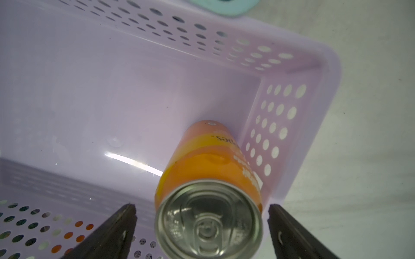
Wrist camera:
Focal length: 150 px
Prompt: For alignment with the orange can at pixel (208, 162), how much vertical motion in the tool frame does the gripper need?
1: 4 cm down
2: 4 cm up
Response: 2

